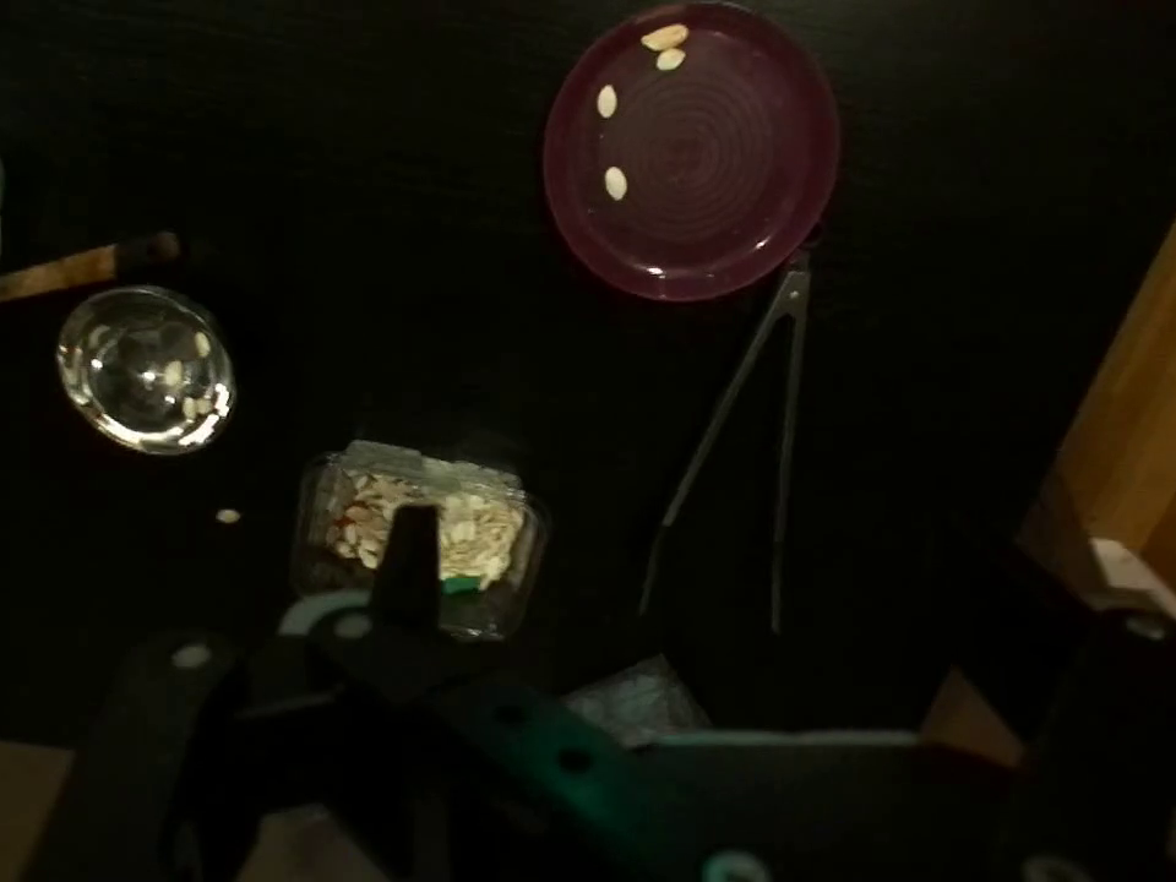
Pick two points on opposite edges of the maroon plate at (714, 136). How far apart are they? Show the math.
True size ≈ 18.3 cm
Edges: (544, 152), (837, 152)
Size in the image = 837 - 544 = 293 px
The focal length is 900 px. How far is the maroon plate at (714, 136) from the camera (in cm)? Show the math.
Depth = focal length × true size / size in the image = 900 × 18.3 / 293 = 56.2 cm
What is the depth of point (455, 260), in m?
0.625
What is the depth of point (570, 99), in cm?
56.0
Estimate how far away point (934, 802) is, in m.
0.088
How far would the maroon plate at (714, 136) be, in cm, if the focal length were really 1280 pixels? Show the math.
Depth = focal length × true size / size in the image = 1280 × 18.3 / 293 = 79.9 cm
